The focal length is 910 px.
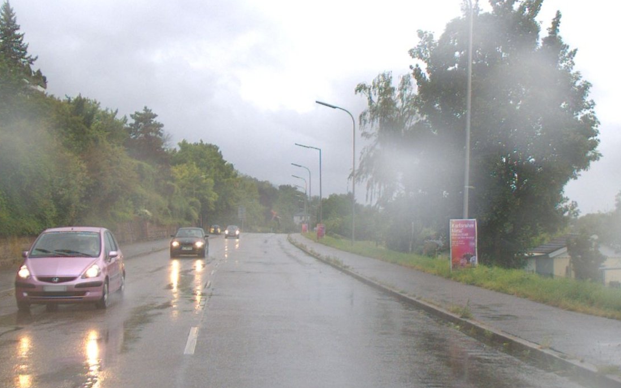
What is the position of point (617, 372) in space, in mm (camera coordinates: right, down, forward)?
(3181, 1766, 9590)

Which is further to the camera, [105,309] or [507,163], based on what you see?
[507,163]

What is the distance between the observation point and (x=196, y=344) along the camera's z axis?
39.3 feet

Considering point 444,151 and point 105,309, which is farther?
point 444,151

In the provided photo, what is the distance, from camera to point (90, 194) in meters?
44.0

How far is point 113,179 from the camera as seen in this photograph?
152ft

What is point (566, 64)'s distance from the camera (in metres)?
45.2

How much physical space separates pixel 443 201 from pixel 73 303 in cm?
2861

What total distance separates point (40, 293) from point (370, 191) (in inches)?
2359

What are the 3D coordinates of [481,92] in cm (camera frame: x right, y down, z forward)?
(783, -444, 4239)

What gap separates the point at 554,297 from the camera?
18.2 meters

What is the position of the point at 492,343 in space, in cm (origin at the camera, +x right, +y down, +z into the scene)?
(268, 210, 1358)

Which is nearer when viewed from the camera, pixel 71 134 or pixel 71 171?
pixel 71 171

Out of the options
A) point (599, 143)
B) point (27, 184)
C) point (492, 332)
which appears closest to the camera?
point (492, 332)

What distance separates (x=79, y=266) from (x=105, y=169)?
28.7 meters

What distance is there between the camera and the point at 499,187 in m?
41.4

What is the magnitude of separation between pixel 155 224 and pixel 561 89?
1751 inches

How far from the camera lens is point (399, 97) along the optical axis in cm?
7965

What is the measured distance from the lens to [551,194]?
4040cm

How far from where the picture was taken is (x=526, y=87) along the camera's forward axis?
41469mm

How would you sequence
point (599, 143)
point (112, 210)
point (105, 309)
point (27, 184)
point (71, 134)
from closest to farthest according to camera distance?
point (105, 309), point (27, 184), point (599, 143), point (71, 134), point (112, 210)

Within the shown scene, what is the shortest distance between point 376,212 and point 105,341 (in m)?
62.3

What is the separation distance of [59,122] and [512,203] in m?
22.8
